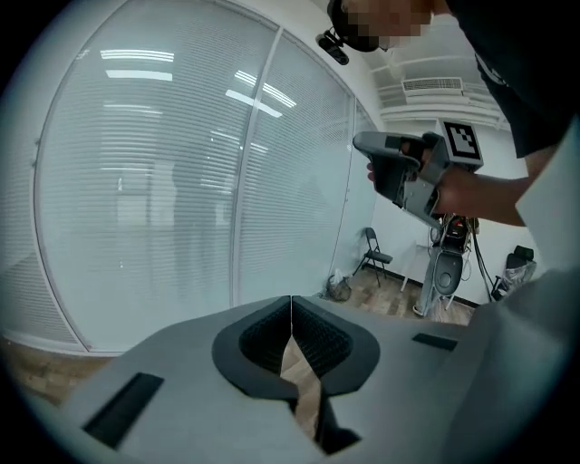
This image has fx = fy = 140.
Q: i need the depth for the surface at (346, 289)
(in m) No need to be exact.
A: 1.3
Q: Which of the surface at (402, 235) and the surface at (303, 198) is the camera farther from?
A: surface at (402, 235)
Q: Of the two, the surface at (345, 213) and the folding chair at (373, 253), which one is farther back?
A: folding chair at (373, 253)
Q: Tell me how far into the scene the surface at (330, 148) sits, measured from the camera. (in m) No need to be exact.
A: 1.0
Q: Between the surface at (323, 205) and the surface at (380, 232), which is nearer the lens?
A: surface at (323, 205)
Q: Now find how far the folding chair at (373, 253) is from the surface at (303, 198). (in m) No need to be exact.
A: 1.5
Q: Please give distance of the surface at (330, 148) from the surface at (346, 289). (in m) No need to be exact.
A: 1.4
